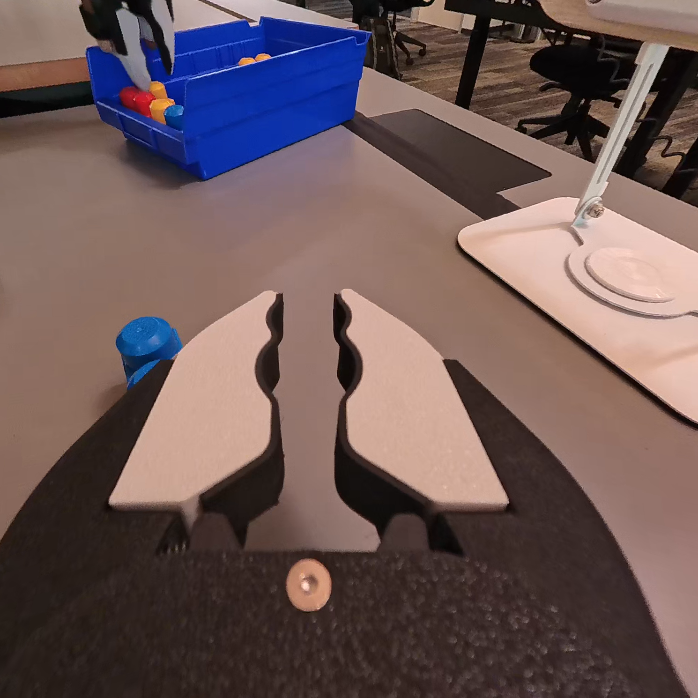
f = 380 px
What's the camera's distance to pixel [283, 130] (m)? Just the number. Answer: 0.438
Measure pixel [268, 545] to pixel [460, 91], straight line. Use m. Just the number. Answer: 2.700
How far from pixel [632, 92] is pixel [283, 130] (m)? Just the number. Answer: 0.338
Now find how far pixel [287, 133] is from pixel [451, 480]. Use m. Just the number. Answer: 0.488
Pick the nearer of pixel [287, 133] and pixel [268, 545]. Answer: pixel [268, 545]
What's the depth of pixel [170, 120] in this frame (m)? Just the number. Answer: 0.378
